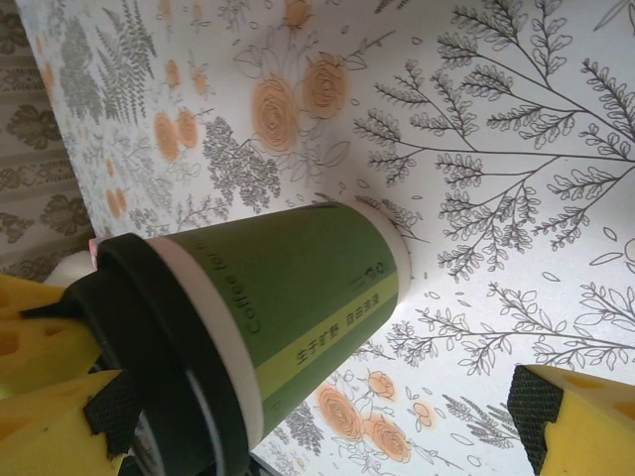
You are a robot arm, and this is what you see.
How much should the claw move across and up or down to aim at the black lid at pixel (137, 311) (cm)?
Answer: 5.0 to the left, 1.0 up
How far ahead along the tool axis is the black lid at pixel (137, 311) from the TCP (cm)? Number only.
Answer: 1.6
